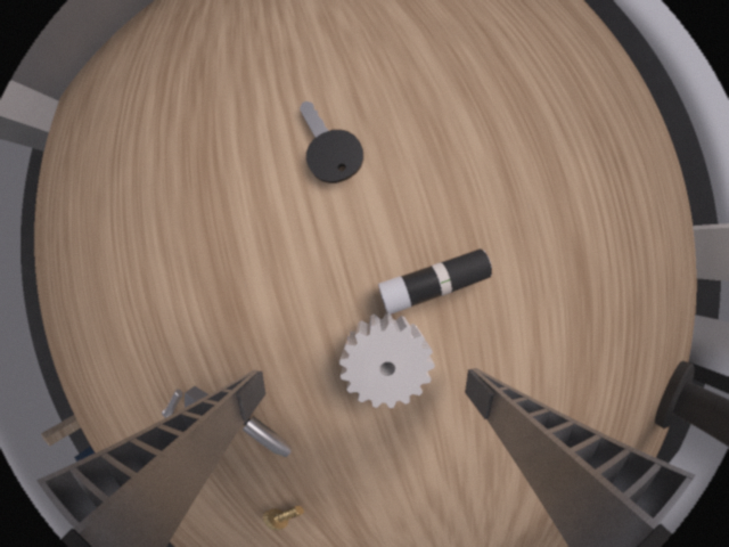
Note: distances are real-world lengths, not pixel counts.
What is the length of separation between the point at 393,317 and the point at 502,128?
0.394 ft

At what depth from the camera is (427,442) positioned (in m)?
0.119

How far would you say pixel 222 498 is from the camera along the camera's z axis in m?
0.129

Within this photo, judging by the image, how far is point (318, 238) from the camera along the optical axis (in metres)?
0.115

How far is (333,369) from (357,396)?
1.9cm

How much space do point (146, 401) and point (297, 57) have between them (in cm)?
26.7

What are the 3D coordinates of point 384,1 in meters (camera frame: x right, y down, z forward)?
(0.014, -0.197, 0.104)

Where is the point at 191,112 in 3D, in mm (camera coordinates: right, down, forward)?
(-113, -105, 113)

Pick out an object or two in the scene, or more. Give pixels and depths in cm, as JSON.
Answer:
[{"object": "plug", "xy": [267, 437], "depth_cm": 11.2}, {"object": "hex key", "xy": [172, 402], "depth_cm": 11.8}, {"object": "bolt", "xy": [278, 519], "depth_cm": 11.4}, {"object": "battery", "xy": [435, 280], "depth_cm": 10.0}, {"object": "gear", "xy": [383, 350], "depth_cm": 9.7}]

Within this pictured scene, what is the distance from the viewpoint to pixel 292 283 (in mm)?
116

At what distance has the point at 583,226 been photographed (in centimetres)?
11.0

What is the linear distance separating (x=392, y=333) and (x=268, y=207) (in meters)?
0.083

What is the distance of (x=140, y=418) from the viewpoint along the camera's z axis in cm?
12.7

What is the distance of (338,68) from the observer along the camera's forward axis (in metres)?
0.109

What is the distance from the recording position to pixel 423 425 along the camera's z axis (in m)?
0.119
